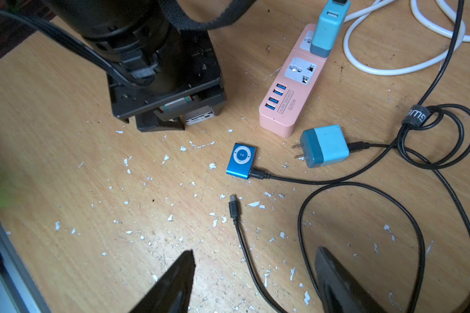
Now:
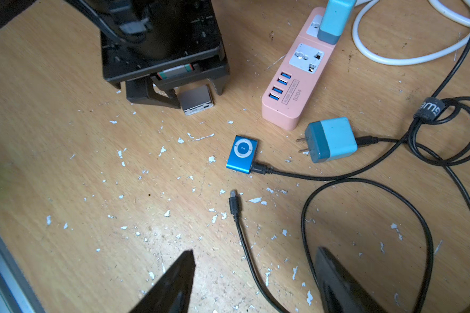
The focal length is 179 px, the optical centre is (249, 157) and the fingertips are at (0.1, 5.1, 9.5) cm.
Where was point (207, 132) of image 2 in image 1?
[208, 140]
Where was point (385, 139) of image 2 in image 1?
[376, 144]
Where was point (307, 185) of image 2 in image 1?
[303, 189]
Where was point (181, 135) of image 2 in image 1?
[183, 144]
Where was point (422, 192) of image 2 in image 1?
[413, 194]
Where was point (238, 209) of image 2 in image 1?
[238, 213]
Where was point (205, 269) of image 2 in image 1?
[206, 272]
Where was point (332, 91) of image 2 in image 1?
[326, 100]
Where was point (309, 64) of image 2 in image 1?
[303, 76]
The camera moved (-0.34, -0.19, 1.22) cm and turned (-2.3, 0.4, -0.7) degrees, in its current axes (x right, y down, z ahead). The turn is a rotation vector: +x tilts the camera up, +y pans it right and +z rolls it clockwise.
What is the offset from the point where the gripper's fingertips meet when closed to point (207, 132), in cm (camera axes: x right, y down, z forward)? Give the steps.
Same point in image 1: (208, 140)
Lens distortion: small
Without the rotation = (208, 140) rotated by (2.3, -0.4, 0.7) degrees = (207, 132)
Shift in x = 207 − 207 = 0 px, too small to triangulate
Depth by eye ≈ 23.7 cm
Right of the camera ≈ -5.6 cm
Down from the camera ≈ -3.1 cm
From the fingertips = (right, down, depth) − fingertips = (-5.6, -3.1, 23.7) − (0.1, 5.1, 9.5) = (-5.7, -8.2, 14.2) cm
Between the fingers? no
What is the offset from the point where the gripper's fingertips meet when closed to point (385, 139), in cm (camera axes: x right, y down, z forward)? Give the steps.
Same point in image 1: (376, 144)
Lens distortion: small
Without the rotation = (376, 144) rotated by (2.3, -0.4, 0.7) degrees = (375, 138)
Shift in x = 375 − 385 = -10 px
Pixels from centre = 375 − 249 = 126 px
Depth = (focal length × move right − pixels from centre × move ahead) / shift = (179 × (-0.34) − 126 × 1.22) / (-10) = (-60.86 − 153.72) / (-10) = -214.58 / (-10) = 21.5 cm
Right of the camera ≈ 16.3 cm
Down from the camera ≈ -2.0 cm
From the fingertips = (right, down, depth) − fingertips = (16.3, -2.0, 21.5) − (0.1, 5.1, 9.5) = (16.2, -7.1, 12.0) cm
Between the fingers? no
